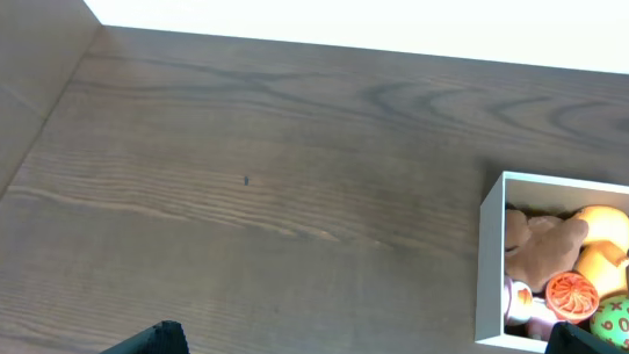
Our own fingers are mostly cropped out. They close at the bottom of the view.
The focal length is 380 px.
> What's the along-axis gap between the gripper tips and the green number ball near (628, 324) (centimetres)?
Around 21.4 cm forward.
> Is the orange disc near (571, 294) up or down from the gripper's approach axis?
In the end effector's frame, the vertical direction toward the orange disc near (571, 294) is down.
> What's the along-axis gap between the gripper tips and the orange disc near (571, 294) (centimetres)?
Around 25.1 cm forward.
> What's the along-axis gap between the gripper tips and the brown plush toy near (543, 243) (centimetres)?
Around 29.2 cm forward.
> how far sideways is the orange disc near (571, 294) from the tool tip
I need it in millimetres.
Should be 229 mm to the right.
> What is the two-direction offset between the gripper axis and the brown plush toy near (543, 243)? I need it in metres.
The alignment correction needed for the brown plush toy near (543, 243) in the tool frame is 0.208 m to the right and 0.148 m down.
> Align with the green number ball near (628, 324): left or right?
right
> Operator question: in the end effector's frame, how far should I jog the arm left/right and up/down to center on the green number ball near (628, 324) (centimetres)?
Move the gripper 27.0 cm to the right and 19.5 cm down.
